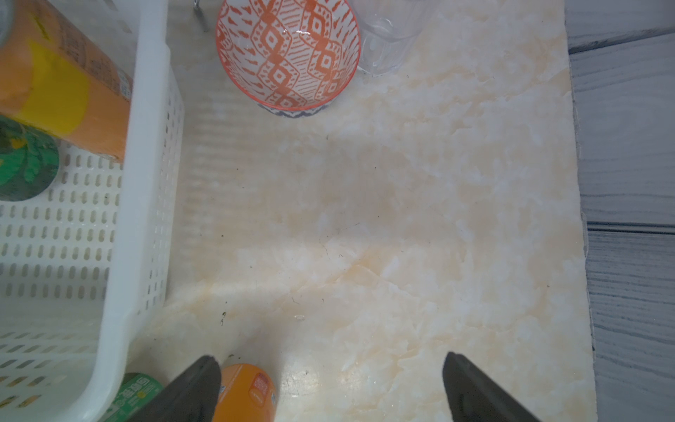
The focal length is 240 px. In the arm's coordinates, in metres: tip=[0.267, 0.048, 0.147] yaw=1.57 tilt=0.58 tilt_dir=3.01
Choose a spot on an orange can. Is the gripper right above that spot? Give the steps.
Orange can: pixel (247, 396)
Spot straight below the gripper: (321, 294)
Error right in the image ≈ -0.056 m
Error up in the image ≈ -0.062 m
Image right, in the arm's axes = (cos(yaw), sin(yaw)) = (cos(1.57), sin(1.57)) = (0.001, 1.000)
Image up, in the arm's axes = (-sin(yaw), cos(yaw)) = (-1.000, 0.001)
Move = error right · image right + error up · image up = -0.056 · (0.001, 1.000) + (-0.062) · (-1.000, 0.001) = (0.062, -0.056) m
New position = tip + move = (0.267, 0.048) + (0.062, -0.056) = (0.329, -0.008) m
Distance to move = √(0.062² + (-0.056)²) = 0.084 m
Lined up (within 0.02 m)? 0.084 ≥ 0.02, so no
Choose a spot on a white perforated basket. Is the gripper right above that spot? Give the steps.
White perforated basket: pixel (85, 239)
Spot straight below the gripper: (321, 294)
Error right in the image ≈ -0.213 m
Error up in the image ≈ 0.046 m
Image right, in the arm's axes = (cos(yaw), sin(yaw)) = (cos(1.57), sin(1.57)) = (0.001, 1.000)
Image up, in the arm's axes = (-sin(yaw), cos(yaw)) = (-1.000, 0.001)
Move = error right · image right + error up · image up = -0.213 · (0.001, 1.000) + 0.046 · (-1.000, 0.001) = (-0.046, -0.213) m
New position = tip + move = (0.267, 0.048) + (-0.046, -0.213) = (0.221, -0.165) m
Distance to move = √((-0.046)² + (-0.213)²) = 0.218 m
Lined up (within 0.02 m)? 0.218 ≥ 0.02, so no
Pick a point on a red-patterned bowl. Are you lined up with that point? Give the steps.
Red-patterned bowl: pixel (289, 44)
Spot straight below the gripper: (321, 294)
Error right in the image ≈ -0.036 m
Error up in the image ≈ 0.226 m
Image right, in the arm's axes = (cos(yaw), sin(yaw)) = (cos(1.57), sin(1.57)) = (0.001, 1.000)
Image up, in the arm's axes = (-sin(yaw), cos(yaw)) = (-1.000, 0.001)
Move = error right · image right + error up · image up = -0.036 · (0.001, 1.000) + 0.226 · (-1.000, 0.001) = (-0.226, -0.036) m
New position = tip + move = (0.267, 0.048) + (-0.226, -0.036) = (0.041, 0.012) m
Distance to move = √((-0.226)² + (-0.036)²) = 0.229 m
Lined up (within 0.02 m)? 0.229 ≥ 0.02, so no
